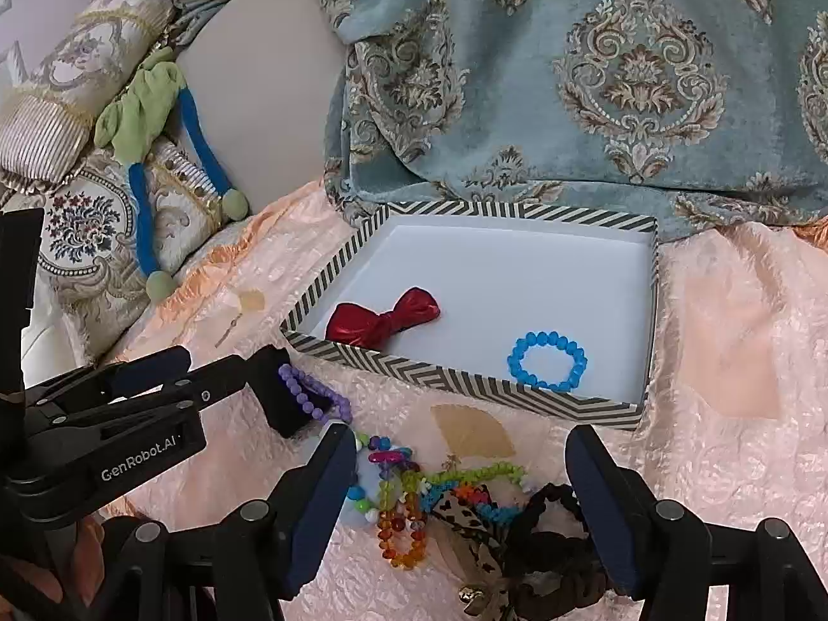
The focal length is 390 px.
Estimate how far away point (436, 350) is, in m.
0.345
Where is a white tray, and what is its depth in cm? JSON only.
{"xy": [506, 272], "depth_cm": 39.6}
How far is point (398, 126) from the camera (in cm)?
49.6
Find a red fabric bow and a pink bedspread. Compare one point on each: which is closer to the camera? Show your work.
Red fabric bow: pixel (354, 324), depth ~ 35.7 cm
Pink bedspread: pixel (785, 401), depth ~ 22.2 cm
Comparison: 22.2 < 35.7
Answer: pink bedspread
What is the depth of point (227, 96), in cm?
62.0
